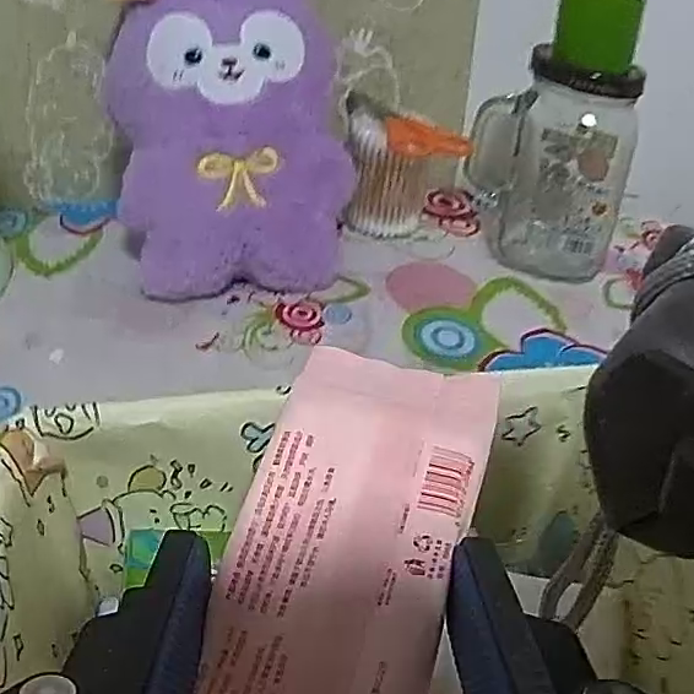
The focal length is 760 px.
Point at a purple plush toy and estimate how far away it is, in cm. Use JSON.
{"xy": [222, 68], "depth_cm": 39.8}
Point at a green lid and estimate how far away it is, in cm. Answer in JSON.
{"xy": [596, 30], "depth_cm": 38.1}
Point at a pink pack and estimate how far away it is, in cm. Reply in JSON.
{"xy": [324, 627], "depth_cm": 11.7}
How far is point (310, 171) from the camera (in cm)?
41.7
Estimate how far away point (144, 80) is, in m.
0.403
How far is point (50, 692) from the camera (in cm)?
7.4
